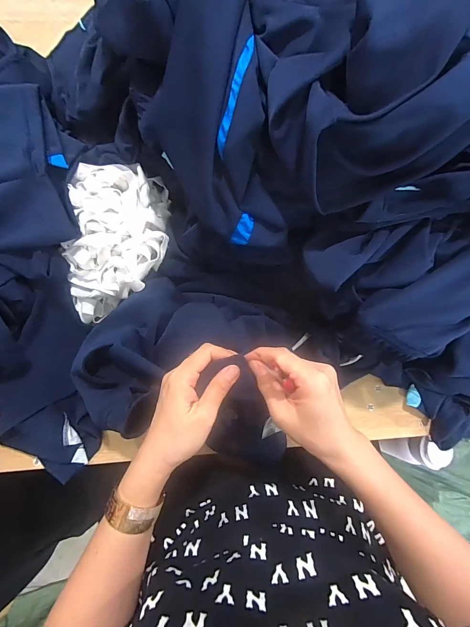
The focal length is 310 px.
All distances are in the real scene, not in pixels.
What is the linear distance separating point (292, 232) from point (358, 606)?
35.8cm

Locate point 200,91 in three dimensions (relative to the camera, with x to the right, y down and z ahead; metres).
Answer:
(-0.035, -0.225, 0.311)

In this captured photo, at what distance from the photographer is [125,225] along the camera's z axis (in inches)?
17.15

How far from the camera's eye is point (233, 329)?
43.6 centimetres

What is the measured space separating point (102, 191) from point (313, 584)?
499 millimetres

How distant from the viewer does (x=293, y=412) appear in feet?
0.912

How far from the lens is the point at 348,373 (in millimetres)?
458

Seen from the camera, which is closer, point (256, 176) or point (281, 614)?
point (281, 614)

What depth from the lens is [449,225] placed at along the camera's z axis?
33.3 centimetres

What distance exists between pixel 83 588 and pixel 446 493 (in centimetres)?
109.0

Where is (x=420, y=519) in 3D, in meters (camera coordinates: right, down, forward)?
(0.162, 0.180, 0.267)

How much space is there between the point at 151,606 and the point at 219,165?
0.397 meters

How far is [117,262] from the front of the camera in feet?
1.413

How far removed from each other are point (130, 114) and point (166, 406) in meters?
0.361

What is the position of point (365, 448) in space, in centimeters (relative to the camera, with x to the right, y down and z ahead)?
(12.2, 12.6, 28.7)

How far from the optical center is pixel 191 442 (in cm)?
27.7

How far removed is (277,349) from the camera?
11.51 inches

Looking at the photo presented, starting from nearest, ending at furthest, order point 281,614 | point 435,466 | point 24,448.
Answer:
point 281,614
point 24,448
point 435,466

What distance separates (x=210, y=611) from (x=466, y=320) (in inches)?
14.67

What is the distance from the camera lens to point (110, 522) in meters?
0.275

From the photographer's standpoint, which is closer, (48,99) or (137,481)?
(137,481)

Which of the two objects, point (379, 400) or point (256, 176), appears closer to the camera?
point (256, 176)

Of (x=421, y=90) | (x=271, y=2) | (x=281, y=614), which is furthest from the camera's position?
(x=271, y=2)
